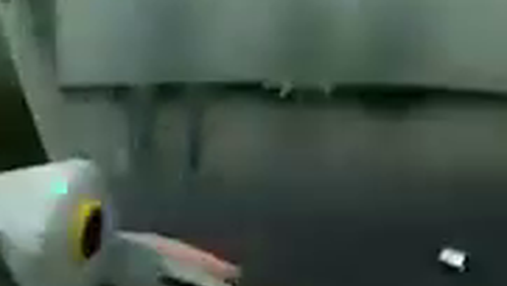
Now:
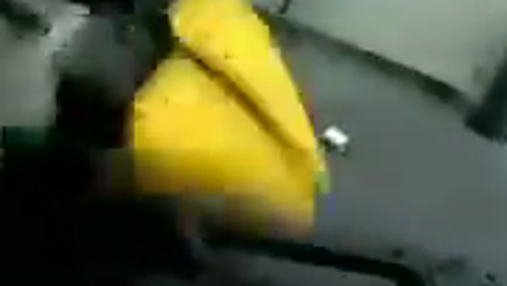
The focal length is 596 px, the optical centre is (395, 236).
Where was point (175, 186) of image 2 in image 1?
moved
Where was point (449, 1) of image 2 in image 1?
out of view
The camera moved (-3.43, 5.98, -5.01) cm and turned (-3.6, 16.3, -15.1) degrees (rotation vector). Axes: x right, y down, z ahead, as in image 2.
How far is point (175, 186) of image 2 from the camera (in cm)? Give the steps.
Same point in image 1: it moved, so can't triangulate
Depth ≈ 10.9 cm
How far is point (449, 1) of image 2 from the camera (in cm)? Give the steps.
Same point in image 1: out of view, so can't triangulate
Depth ≈ 78.2 cm
